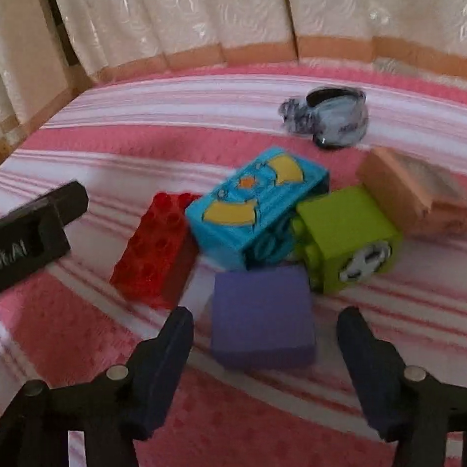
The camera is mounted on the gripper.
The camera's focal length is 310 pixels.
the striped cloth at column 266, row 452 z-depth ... 4 in
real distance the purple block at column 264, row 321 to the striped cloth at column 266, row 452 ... 2 in
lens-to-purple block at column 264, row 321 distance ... 4 in
